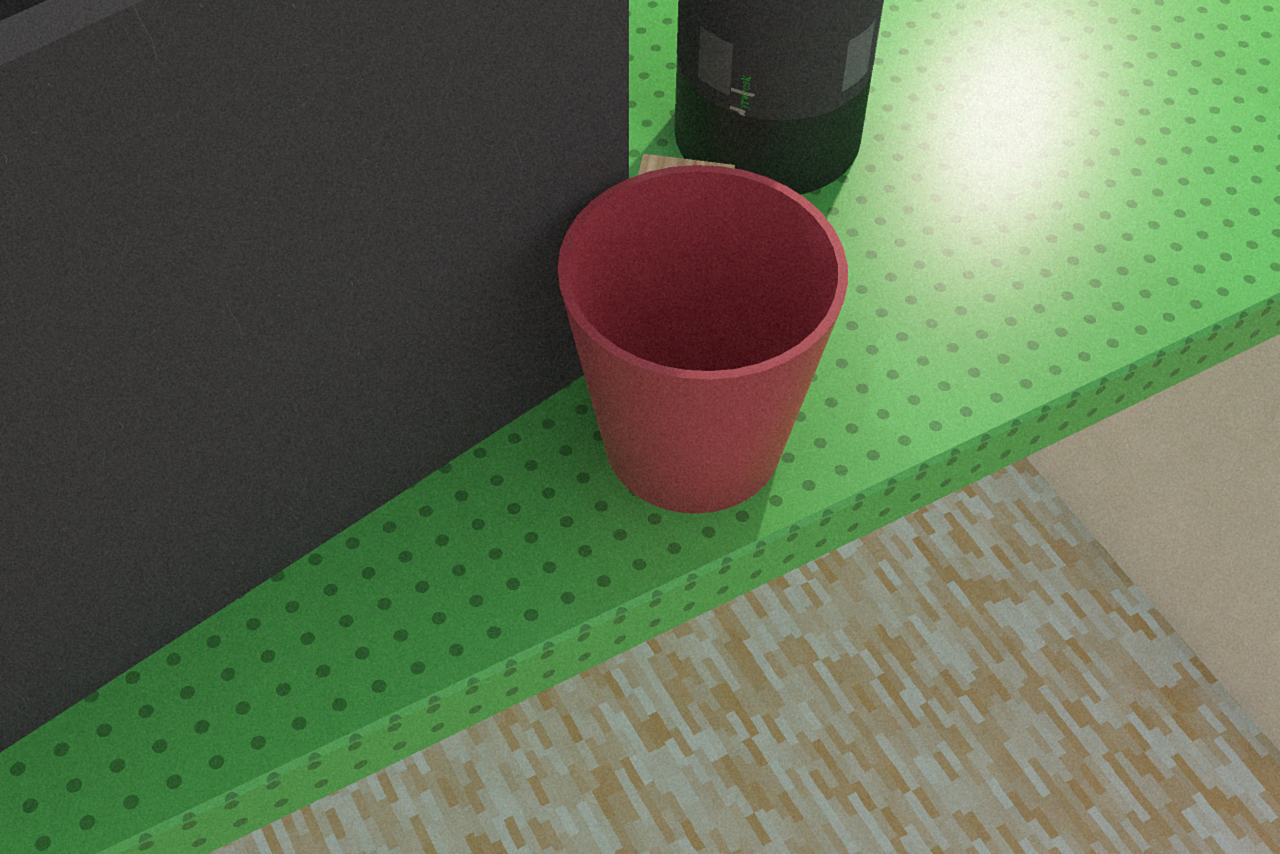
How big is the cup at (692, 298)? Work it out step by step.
Physical span ≈ 10.9 cm
Opposite edges: (619, 479), (744, 170)
Span in the image = √((744 - 619)² + (479 - 170)²) = 333 px
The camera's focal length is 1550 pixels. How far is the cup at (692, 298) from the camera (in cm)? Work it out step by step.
Distance from the camera = focal length × physical span / span in the image = 1550 × 10.9 / 333 = 50.7 cm
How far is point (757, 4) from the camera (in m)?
0.54
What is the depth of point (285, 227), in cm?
40.5
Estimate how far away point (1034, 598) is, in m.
1.37
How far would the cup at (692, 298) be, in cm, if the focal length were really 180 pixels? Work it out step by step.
Distance from the camera = focal length × physical span / span in the image = 180 × 10.9 / 333 = 5.9 cm
